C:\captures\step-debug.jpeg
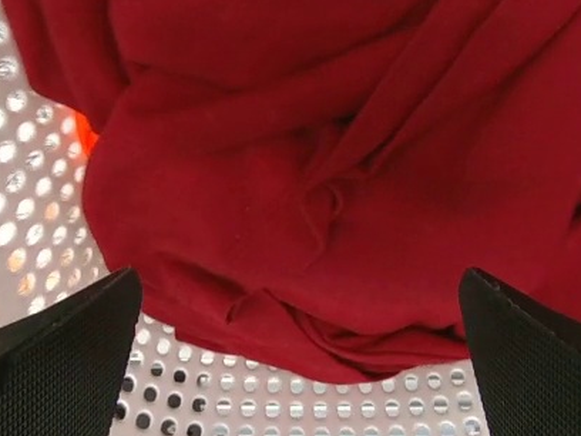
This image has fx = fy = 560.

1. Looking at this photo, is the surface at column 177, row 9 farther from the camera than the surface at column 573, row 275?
no
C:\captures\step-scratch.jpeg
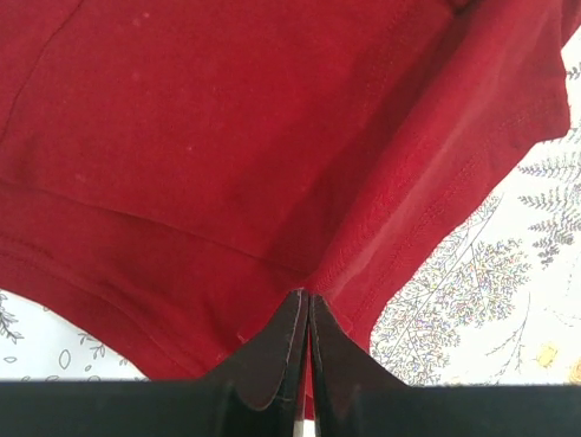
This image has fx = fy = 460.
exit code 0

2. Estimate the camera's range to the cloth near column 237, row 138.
About 214 mm.
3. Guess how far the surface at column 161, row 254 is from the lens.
221 mm, roughly.
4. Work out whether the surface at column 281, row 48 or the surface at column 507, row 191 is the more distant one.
The surface at column 507, row 191, I'd say.
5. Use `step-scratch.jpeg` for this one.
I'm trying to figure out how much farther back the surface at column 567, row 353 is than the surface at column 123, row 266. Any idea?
The surface at column 567, row 353 is farther by 80 mm.
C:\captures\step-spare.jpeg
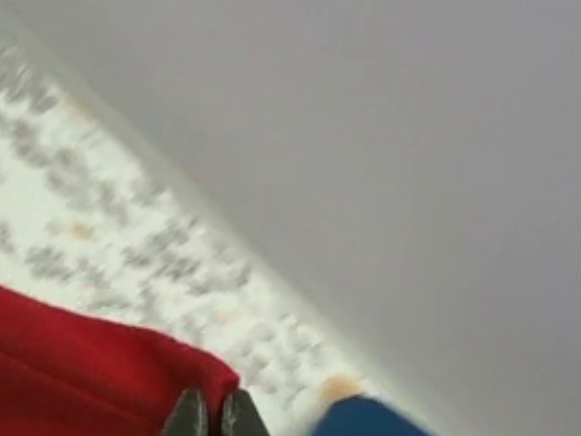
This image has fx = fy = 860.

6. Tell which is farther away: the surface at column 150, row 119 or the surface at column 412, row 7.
the surface at column 150, row 119
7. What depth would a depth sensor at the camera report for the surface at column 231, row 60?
Somewhere near 532 mm.
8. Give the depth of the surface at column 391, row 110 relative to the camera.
Its depth is about 500 mm.
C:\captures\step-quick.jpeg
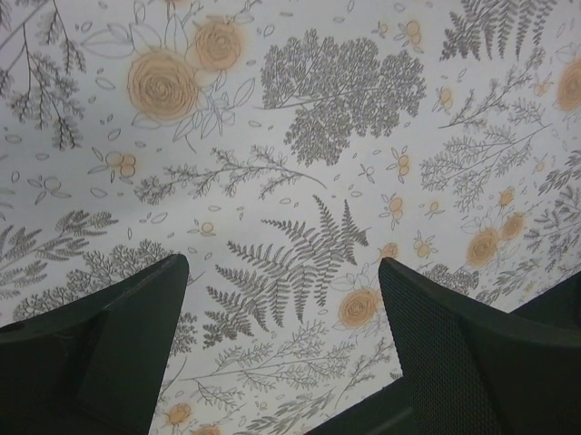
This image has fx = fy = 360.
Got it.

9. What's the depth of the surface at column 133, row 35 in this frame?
The camera is 194 mm from the surface at column 133, row 35.
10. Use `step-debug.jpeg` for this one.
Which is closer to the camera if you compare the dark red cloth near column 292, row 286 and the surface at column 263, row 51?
I'd say the surface at column 263, row 51.
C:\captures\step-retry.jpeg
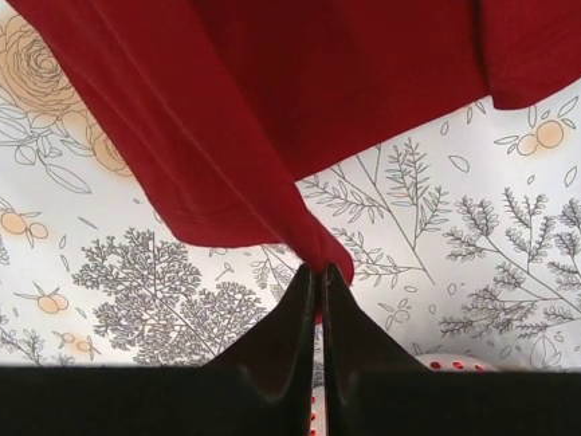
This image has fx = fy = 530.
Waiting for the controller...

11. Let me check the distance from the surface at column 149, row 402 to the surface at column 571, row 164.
Approximately 231 mm.
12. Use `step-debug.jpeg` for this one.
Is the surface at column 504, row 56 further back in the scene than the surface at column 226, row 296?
no
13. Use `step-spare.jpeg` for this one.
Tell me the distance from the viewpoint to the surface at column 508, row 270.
Around 514 mm.
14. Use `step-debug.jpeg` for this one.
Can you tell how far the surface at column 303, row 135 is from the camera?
It's 180 mm away.
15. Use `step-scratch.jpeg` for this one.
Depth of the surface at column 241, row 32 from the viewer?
Roughly 203 mm.
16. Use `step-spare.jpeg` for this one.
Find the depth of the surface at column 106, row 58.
574 mm, roughly.
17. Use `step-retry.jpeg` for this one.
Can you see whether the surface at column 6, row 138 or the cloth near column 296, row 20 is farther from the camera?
The surface at column 6, row 138 is deeper.
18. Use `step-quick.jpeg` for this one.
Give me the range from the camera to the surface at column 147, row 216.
Roughly 228 mm.
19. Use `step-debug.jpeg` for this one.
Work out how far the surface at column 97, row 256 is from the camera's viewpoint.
Roughly 240 mm.
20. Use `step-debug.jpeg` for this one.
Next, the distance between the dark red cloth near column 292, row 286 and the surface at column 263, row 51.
approx 80 mm
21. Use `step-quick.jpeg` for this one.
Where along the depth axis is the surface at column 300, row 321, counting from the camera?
Depth: 301 mm.
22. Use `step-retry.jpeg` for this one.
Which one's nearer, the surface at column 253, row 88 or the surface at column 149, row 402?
Looks like the surface at column 149, row 402.
